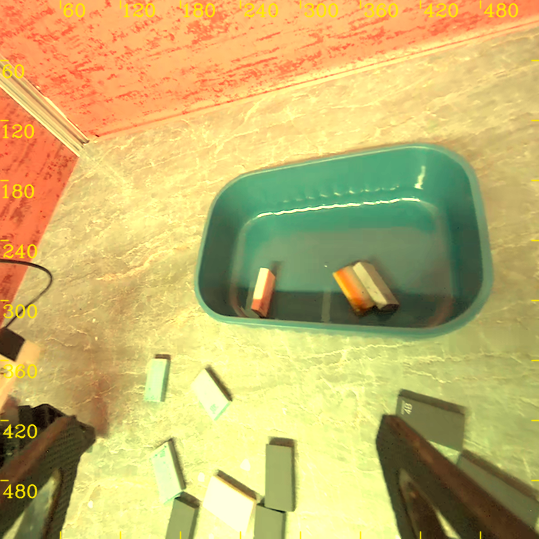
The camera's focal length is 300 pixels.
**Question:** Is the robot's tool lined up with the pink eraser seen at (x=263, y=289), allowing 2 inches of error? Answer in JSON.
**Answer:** {"answer": false}

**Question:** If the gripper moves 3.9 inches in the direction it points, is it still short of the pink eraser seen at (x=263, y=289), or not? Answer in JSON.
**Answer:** {"answer": true}

